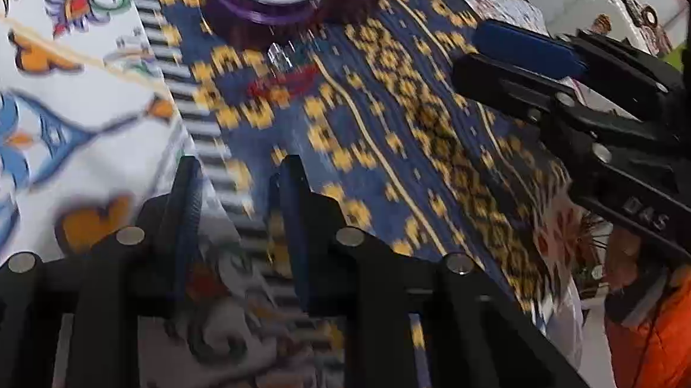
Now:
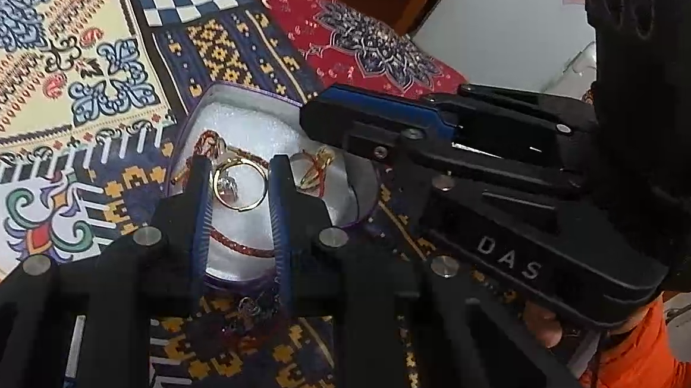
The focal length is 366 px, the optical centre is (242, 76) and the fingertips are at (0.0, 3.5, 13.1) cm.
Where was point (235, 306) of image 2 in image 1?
[266, 58]
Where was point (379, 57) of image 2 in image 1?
out of view
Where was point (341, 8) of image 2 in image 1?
out of view
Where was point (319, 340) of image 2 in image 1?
[351, 102]
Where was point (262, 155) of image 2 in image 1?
out of view
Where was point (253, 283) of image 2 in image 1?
[287, 6]
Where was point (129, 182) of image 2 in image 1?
out of view
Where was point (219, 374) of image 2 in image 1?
[249, 124]
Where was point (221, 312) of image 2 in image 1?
[252, 69]
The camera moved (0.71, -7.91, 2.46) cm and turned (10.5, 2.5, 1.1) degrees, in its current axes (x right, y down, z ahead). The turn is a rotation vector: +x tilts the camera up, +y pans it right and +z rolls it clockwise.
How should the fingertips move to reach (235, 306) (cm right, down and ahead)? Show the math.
Same point in image 1: (266, 58)
Lens distortion: too large to triangulate
Estimated depth ≈ 14.1 cm
Right of the camera ≈ -0.4 cm
Down from the camera ≈ 10.3 cm
Offset = (right, down, depth) - fingertips = (-0.4, 10.3, 14.1) - (0.0, 3.5, 13.1) = (-0.4, 6.8, 1.0) cm
If I closed now, would that point be between the fingertips? no
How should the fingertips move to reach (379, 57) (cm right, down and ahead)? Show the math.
Same point in image 1: out of view, so can't triangulate
Estimated depth ≈ 26.4 cm
Right of the camera ≈ 10.4 cm
Down from the camera ≈ -1.4 cm
Offset = (right, down, depth) - fingertips = (10.4, -1.4, 26.4) - (0.0, 3.5, 13.1) = (10.4, -4.9, 13.3) cm
If I closed now, would that point be between the fingertips? no
